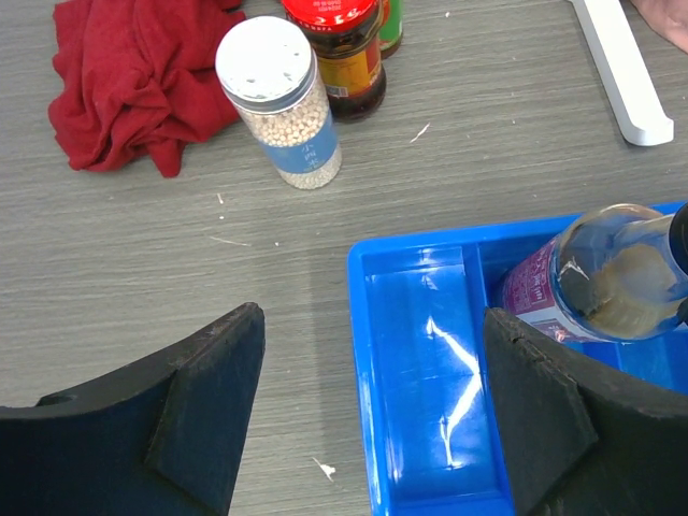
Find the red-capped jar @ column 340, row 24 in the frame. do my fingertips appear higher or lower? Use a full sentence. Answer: In the frame, the fingertips appear lower than the red-capped jar @ column 340, row 24.
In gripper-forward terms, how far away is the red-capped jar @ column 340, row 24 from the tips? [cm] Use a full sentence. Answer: Counting only the direction the gripper points, the red-capped jar @ column 340, row 24 is ahead of the jaw tips by 21.8 centimeters.
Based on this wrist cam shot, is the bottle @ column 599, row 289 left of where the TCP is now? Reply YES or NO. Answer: NO
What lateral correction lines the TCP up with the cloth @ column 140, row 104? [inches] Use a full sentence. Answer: Compared with the fingertips, the cloth @ column 140, row 104 sits off to the side by 7.2 inches left.
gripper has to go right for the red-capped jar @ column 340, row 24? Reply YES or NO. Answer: NO
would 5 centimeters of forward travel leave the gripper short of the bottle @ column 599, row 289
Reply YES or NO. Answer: NO
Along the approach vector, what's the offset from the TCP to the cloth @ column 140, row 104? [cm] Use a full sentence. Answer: Depth-wise, along the approach, the cloth @ column 140, row 104 lies in front of the fingers by 24.1 centimeters.
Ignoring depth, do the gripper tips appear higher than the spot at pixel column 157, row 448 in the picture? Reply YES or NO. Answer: YES.
